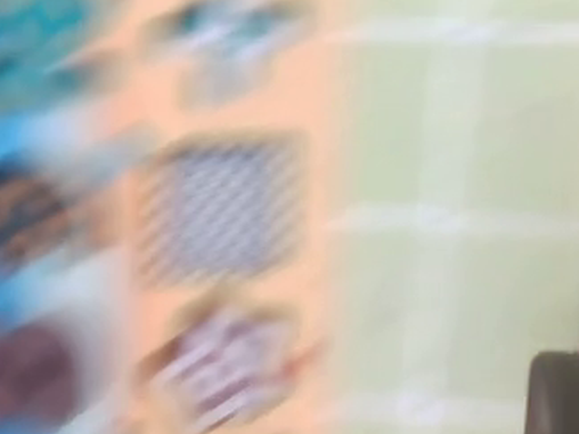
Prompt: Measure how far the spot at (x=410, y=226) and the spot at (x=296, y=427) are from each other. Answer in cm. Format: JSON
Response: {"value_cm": 5.9}

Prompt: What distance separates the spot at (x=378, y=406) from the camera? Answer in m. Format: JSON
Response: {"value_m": 0.276}

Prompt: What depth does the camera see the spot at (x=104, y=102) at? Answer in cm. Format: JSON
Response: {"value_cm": 28.7}

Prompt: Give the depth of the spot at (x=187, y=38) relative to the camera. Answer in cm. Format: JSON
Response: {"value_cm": 28.2}

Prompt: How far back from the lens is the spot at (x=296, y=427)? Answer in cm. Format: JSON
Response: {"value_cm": 27.8}

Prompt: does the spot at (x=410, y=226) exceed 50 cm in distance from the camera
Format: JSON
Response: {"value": false}

